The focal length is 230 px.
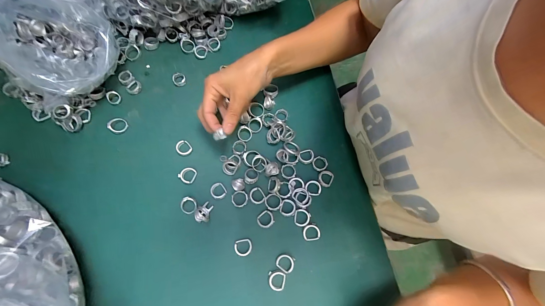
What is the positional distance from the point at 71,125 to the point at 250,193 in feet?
0.993

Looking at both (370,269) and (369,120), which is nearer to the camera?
(369,120)

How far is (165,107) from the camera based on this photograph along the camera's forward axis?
38.9cm

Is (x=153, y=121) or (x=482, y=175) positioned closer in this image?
(x=482, y=175)

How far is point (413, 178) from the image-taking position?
0.209m

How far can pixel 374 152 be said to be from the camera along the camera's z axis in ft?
0.841

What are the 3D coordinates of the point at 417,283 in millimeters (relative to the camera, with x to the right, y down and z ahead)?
(656, 591, 1044)

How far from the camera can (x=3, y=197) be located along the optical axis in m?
0.290

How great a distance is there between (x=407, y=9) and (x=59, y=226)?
48.7 centimetres

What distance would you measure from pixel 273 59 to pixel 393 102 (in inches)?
6.30

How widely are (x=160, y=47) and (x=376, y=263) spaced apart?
1.659ft

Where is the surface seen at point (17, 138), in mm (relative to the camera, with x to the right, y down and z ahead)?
(-398, -22, 360)

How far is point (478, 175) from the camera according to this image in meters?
0.171

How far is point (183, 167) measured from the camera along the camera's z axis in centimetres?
35.3

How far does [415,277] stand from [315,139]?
108.9 centimetres

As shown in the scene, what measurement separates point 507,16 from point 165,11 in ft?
1.377

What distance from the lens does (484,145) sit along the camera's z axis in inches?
6.59

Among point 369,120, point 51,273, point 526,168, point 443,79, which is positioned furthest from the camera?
point 51,273

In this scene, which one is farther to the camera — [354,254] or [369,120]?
[354,254]

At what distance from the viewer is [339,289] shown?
12.32 inches

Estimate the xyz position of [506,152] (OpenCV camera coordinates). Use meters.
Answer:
(0.161, -0.001, 0.158)

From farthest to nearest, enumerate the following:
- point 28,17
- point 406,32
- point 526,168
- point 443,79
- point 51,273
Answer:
point 28,17 → point 51,273 → point 406,32 → point 443,79 → point 526,168

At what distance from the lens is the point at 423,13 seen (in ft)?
0.647
